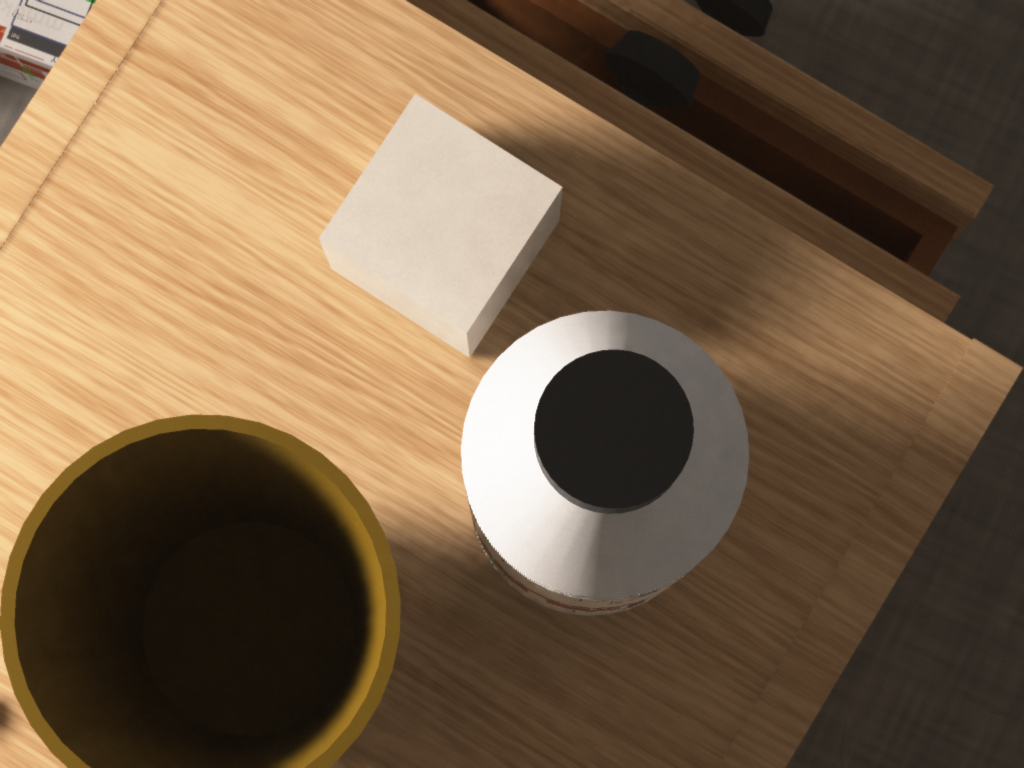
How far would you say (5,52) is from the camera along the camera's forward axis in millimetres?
976

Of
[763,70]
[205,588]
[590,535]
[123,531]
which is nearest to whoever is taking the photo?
[590,535]

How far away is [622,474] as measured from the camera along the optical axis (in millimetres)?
470

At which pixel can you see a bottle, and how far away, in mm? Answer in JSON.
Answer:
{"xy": [602, 461], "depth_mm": 470}

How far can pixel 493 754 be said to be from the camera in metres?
0.609

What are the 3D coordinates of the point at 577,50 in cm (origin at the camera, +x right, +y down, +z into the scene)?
(2.1, -10.9, 82.4)

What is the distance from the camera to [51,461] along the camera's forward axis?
0.618 metres

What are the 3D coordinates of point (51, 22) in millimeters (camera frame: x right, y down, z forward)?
(-177, -139, 969)

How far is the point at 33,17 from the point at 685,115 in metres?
0.287

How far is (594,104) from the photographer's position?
2.120 feet

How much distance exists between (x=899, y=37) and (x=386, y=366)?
0.475 meters

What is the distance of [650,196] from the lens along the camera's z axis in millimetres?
627

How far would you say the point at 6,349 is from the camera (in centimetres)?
62.2

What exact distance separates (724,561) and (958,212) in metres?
0.206

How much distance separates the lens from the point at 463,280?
583 millimetres

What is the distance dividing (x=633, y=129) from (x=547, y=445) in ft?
0.632

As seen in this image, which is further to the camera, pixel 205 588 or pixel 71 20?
pixel 71 20

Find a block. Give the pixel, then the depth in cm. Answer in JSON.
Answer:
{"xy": [442, 225], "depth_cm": 58.4}

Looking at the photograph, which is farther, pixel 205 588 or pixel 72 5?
pixel 72 5
